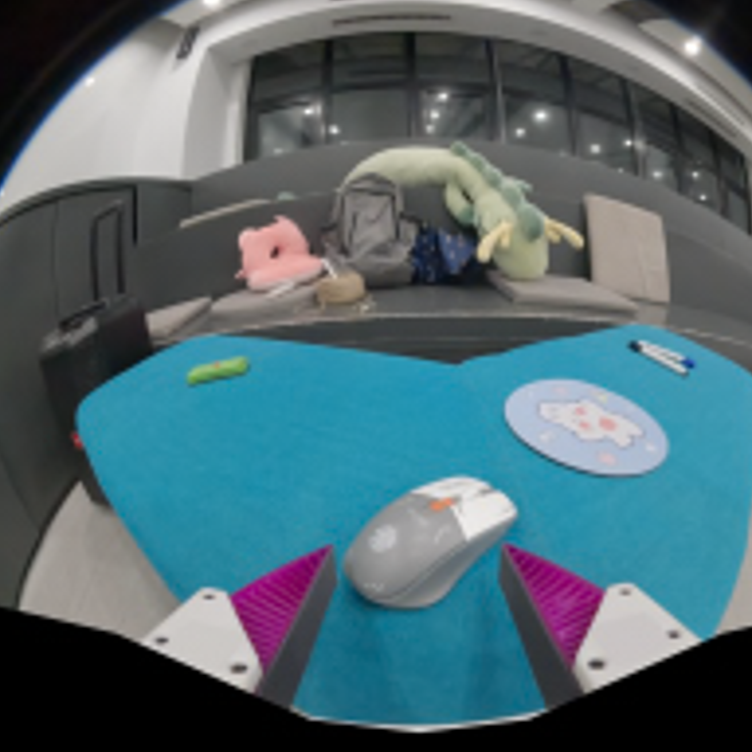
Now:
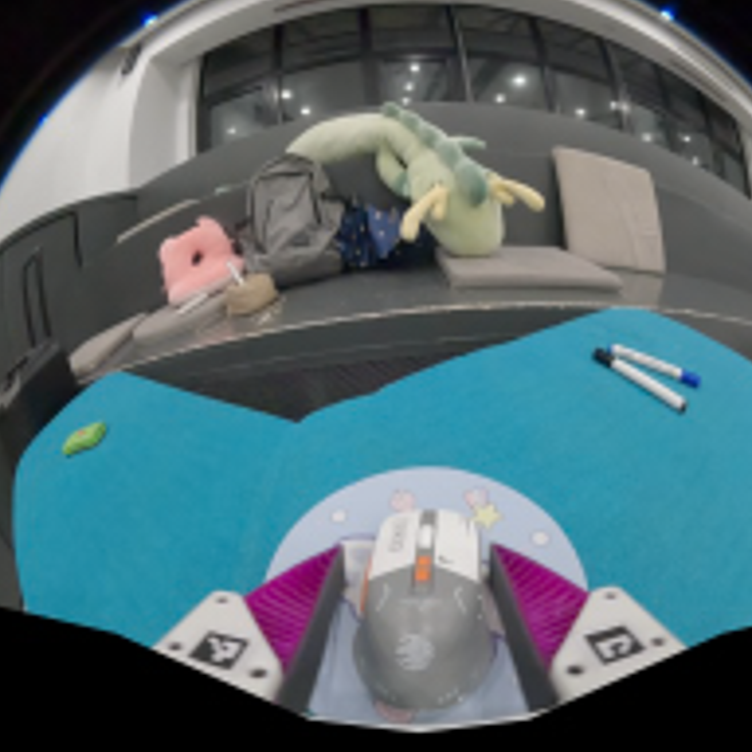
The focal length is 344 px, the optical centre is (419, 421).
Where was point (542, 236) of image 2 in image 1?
[572, 269]
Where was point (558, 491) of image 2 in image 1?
[628, 396]
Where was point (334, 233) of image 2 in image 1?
[410, 248]
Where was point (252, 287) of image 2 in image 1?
[346, 282]
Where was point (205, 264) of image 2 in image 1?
[285, 258]
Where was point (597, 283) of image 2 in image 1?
[619, 307]
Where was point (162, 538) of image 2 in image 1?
[391, 413]
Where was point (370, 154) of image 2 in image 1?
[438, 186]
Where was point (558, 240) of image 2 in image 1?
[585, 273]
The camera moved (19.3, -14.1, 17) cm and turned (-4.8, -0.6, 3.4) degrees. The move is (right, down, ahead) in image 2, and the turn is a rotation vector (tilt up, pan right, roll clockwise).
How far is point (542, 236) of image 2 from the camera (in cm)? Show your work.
In image 1: (572, 269)
Lens distortion: too large to triangulate
Depth by eye ≈ 106.0 cm
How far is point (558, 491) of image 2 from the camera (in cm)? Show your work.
In image 1: (628, 396)
Lens distortion: too large to triangulate
Depth by eye ≈ 24.4 cm
